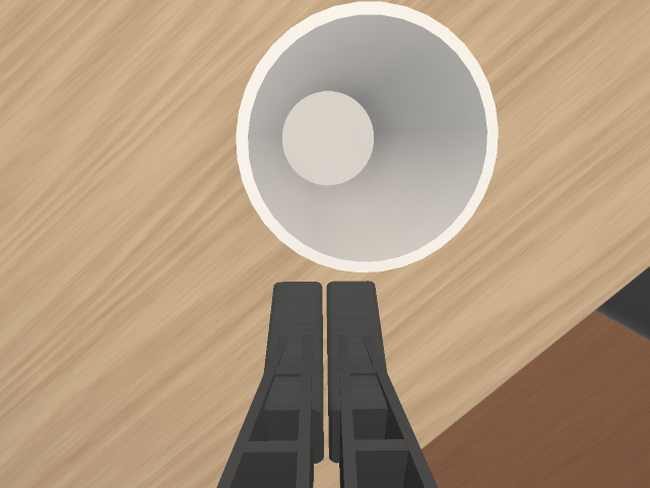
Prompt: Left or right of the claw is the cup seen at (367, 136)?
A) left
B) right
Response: B

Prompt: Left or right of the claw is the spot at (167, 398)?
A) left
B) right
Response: A

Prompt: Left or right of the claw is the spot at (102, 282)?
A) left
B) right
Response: A

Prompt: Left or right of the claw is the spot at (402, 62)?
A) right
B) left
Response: A

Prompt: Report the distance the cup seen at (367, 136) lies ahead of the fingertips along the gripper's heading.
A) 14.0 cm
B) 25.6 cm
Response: A

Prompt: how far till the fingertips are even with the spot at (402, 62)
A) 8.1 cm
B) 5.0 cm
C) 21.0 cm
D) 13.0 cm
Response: A

